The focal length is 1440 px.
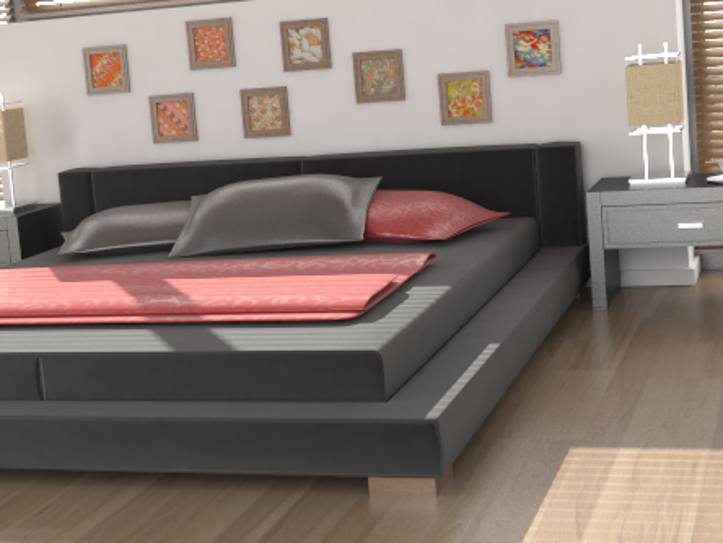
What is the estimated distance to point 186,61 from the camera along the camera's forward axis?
5.90 metres

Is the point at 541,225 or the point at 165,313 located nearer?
the point at 165,313

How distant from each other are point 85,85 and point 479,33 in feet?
5.61

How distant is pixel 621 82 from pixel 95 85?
2.19m

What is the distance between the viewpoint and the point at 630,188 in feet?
16.7

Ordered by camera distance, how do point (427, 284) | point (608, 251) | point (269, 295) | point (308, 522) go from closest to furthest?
1. point (308, 522)
2. point (269, 295)
3. point (427, 284)
4. point (608, 251)

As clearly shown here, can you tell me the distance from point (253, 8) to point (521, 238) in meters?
1.53

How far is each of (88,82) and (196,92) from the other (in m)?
0.49

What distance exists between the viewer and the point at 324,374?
3.47 m

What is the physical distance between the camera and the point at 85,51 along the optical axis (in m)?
6.01

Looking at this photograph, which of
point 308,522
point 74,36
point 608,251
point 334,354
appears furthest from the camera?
point 74,36

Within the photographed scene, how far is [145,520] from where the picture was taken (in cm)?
330

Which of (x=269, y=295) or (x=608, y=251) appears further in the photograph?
(x=608, y=251)

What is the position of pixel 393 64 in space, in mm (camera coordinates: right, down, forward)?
(124, -812, 5648)

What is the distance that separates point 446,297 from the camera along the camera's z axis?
4.06 meters

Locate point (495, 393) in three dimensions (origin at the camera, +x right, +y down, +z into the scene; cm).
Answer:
(35, 32, 382)

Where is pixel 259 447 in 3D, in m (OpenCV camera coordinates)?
(-0.24, 0.41, 3.39)

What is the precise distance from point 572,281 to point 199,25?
6.27 ft

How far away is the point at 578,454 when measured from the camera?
3.55 metres

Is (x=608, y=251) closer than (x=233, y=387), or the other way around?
(x=233, y=387)

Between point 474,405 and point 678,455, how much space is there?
495mm

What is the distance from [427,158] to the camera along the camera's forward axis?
5.49m

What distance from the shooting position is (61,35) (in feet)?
19.8
